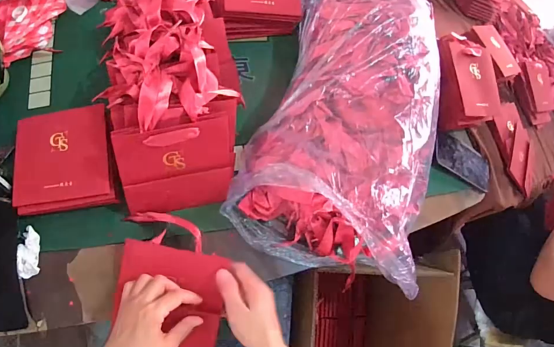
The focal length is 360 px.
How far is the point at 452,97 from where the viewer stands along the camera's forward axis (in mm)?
621

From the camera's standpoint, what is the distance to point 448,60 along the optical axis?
0.608m

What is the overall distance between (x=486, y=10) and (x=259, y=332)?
110.5 centimetres

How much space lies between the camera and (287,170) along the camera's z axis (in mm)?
427

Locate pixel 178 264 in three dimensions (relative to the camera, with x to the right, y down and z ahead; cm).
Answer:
(-12.2, 11.5, 43.3)

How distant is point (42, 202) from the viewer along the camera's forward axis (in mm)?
397

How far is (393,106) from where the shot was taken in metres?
0.515

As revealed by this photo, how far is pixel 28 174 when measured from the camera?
0.399m

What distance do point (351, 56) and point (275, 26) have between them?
0.541 feet

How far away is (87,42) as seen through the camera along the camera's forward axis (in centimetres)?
52.5

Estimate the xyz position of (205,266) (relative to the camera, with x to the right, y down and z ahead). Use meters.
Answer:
(-0.089, 0.119, 0.443)

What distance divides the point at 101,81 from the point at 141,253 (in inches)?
11.37

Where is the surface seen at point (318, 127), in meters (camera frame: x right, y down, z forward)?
(0.058, -0.062, 0.495)

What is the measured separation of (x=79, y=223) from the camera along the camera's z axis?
0.425 m

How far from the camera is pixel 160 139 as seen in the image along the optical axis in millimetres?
395
